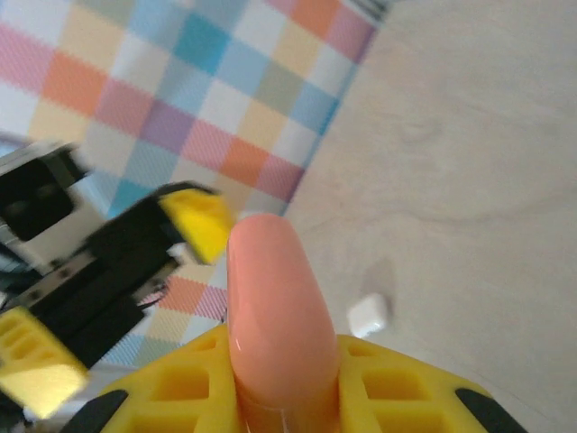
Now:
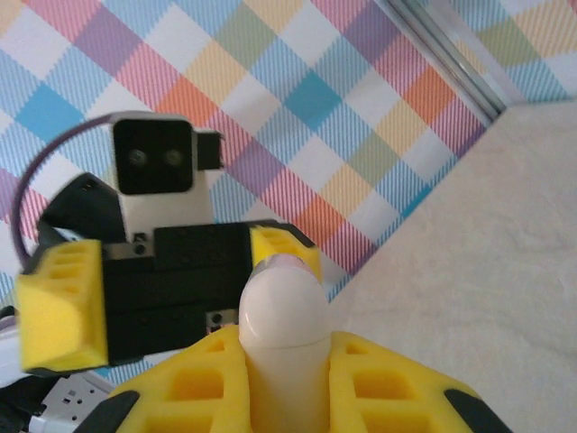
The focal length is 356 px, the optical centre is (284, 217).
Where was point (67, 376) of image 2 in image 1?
hidden
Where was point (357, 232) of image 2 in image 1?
[283, 162]
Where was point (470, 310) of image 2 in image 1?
[378, 206]
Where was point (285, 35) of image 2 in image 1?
out of view
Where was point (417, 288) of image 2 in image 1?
[339, 199]
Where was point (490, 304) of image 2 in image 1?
[392, 196]
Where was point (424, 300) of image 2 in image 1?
[345, 208]
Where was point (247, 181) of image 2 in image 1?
[163, 143]
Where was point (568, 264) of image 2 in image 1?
[442, 146]
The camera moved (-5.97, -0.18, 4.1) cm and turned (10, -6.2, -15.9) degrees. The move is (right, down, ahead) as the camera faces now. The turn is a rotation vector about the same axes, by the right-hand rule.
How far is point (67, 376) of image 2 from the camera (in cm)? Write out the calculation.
In image 1: hidden, so can't triangulate
Depth: about 43.9 cm
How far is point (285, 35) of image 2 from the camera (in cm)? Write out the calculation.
In image 1: out of view, so can't triangulate
Depth: about 67.1 cm
